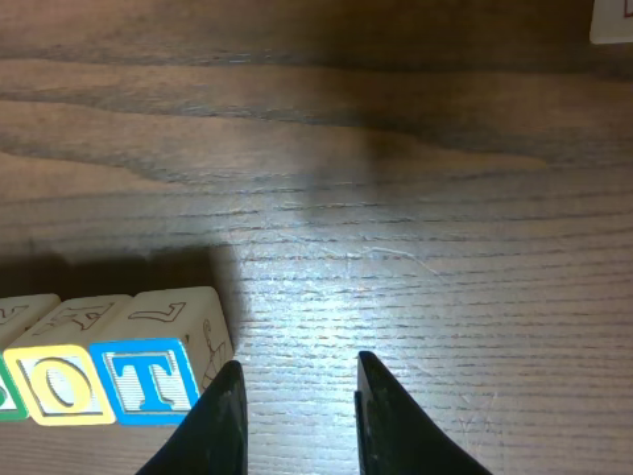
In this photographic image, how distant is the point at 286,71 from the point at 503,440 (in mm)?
140

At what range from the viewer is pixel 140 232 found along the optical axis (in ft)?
0.447

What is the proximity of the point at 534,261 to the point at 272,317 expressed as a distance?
8.2 cm

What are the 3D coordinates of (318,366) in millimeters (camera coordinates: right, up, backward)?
(0, -44, -148)

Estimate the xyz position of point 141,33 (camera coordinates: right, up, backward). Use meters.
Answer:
(-0.048, 0.056, -0.114)

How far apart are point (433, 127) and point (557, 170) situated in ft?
0.114

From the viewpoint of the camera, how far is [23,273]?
147 mm

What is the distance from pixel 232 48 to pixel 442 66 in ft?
0.181

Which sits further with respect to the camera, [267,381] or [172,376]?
[267,381]

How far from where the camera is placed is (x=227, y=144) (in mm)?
123

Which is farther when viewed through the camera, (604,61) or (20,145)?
(20,145)

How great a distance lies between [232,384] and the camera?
80 mm

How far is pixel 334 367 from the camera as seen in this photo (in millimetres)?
147

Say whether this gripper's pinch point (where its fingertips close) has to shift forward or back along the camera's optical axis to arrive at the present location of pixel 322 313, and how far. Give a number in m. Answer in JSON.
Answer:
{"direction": "forward", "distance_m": 0.045}

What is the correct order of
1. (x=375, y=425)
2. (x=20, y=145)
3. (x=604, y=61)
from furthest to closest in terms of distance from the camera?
(x=20, y=145) > (x=604, y=61) > (x=375, y=425)

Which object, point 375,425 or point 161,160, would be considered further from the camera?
point 161,160

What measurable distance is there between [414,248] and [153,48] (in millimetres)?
94

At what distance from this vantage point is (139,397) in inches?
4.79

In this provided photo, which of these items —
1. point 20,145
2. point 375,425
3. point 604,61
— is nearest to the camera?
point 375,425

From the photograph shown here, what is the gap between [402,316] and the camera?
13.8 cm

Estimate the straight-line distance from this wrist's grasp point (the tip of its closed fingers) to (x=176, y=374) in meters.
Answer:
0.040

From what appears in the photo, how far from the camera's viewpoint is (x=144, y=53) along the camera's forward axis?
116mm

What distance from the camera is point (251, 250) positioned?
0.442 ft

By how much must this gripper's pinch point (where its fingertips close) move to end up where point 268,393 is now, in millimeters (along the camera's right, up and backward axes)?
(-11, -22, -60)

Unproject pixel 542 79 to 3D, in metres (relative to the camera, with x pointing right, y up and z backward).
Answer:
(0.056, 0.039, -0.110)

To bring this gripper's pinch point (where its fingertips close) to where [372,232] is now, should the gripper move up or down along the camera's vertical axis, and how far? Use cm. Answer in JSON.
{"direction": "up", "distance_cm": 3.6}
